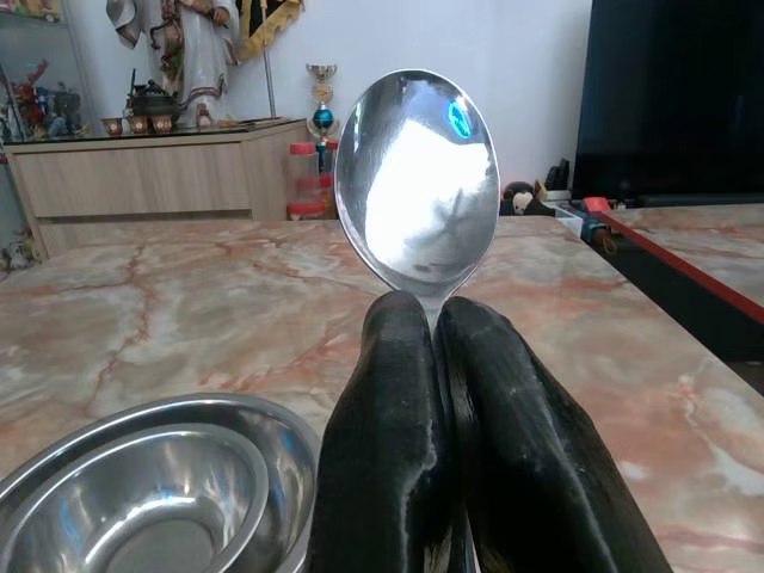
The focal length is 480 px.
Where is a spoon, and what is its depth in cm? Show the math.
Location: (417, 179)
Edge pixels: (361, 256), (476, 108)
Span in pixels = sqrt((476 - 361)^2 + (256 - 108)^2) = 187 px
True span: about 4.9 cm
Depth = focal length * true span / span in pixels = 480 * 4.9 / 187 = 12.6 cm
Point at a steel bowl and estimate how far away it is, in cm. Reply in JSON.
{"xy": [145, 490], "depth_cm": 25.0}
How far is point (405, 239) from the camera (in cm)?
11.9
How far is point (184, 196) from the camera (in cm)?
102.7
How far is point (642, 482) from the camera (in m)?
0.27
